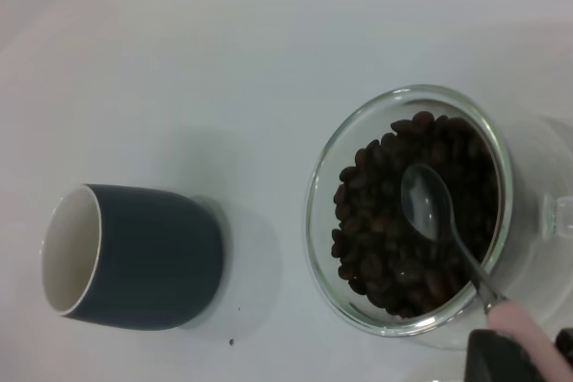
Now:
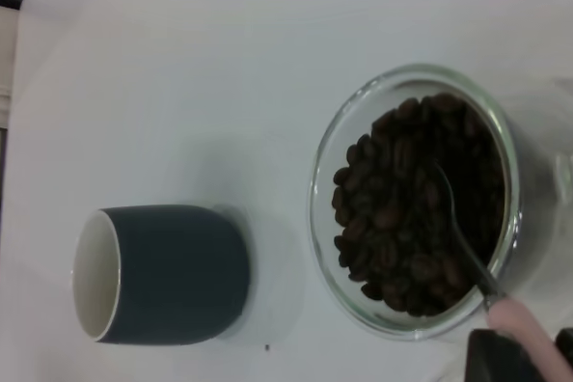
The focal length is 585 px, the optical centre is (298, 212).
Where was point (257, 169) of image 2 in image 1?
[244, 166]
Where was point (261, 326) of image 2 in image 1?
[228, 320]
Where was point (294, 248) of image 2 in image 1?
[273, 247]
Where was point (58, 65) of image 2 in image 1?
[43, 36]
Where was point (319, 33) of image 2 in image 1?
[325, 44]
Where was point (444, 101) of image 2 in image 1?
[455, 123]
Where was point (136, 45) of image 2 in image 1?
[132, 29]
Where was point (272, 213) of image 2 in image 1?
[254, 211]
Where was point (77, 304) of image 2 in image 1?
[45, 276]
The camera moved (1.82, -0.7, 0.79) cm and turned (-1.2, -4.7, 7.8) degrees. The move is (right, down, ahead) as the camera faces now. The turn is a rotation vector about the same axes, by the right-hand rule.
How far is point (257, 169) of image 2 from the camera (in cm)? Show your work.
Same point in image 1: (244, 166)
Lens distortion: small
With the camera's turn undone = (244, 166) rotated by (1.2, 4.7, -7.8) degrees = (285, 158)
Parallax in x = 285 − 257 = 28 px
Pixels from centre = 285 − 298 = -13 px
Depth = (focal length × move right − pixels from centre × move ahead) / parallax = (585 × 1.82 − (-13) × 0.79) / 28 = (1064.7 − (-10.27)) / 28 = 1074.97 / 28 = 38.4 cm
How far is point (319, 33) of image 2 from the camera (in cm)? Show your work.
Same point in image 1: (325, 44)
Lens distortion: small
With the camera's turn undone = (325, 44) rotated by (1.2, 4.7, -7.8) degrees = (349, 24)
Parallax in x = 349 − 319 = 30 px
Pixels from centre = 349 − 298 = 51 px
Depth = (focal length × move right − pixels from centre × move ahead) / parallax = (585 × 1.82 − 51 × 0.79) / 30 = (1064.7 − 40.29) / 30 = 1024.41 / 30 = 34.1 cm
